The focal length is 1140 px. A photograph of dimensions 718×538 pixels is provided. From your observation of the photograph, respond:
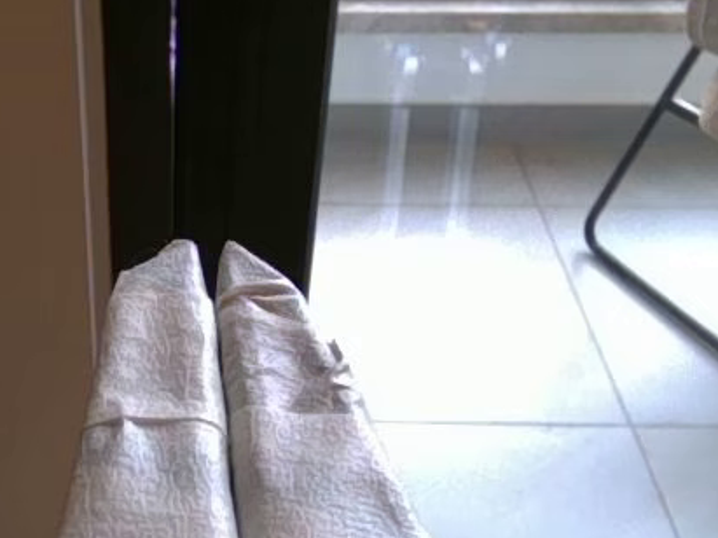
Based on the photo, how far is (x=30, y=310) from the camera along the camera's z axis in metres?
0.530

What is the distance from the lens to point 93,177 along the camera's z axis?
506 mm

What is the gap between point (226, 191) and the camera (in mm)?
666

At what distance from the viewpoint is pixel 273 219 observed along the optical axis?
0.685 metres

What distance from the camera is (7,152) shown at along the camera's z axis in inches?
19.02

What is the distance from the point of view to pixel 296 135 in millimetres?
654

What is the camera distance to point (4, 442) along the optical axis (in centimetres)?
57.3
